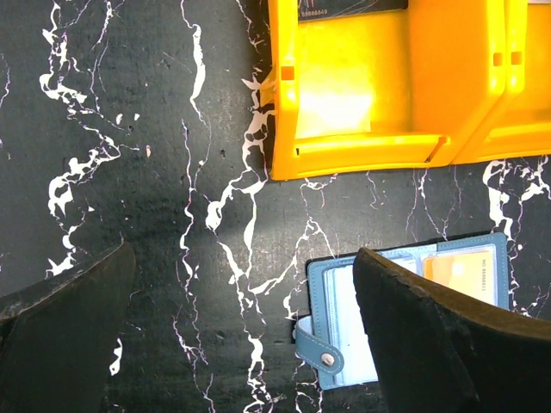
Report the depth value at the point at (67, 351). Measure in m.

0.093 metres.

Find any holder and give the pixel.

(336, 301)

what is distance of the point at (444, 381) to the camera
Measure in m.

0.082 metres.

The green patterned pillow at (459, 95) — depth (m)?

I can't spot any green patterned pillow.

